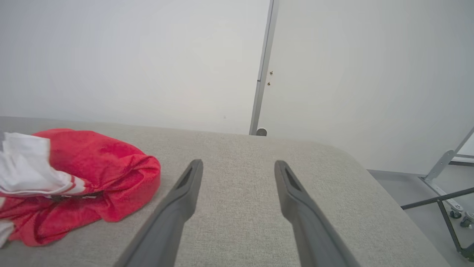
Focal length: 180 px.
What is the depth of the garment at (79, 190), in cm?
19.9
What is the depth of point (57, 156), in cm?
16.8
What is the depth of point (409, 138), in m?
0.81
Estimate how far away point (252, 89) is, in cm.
61.4
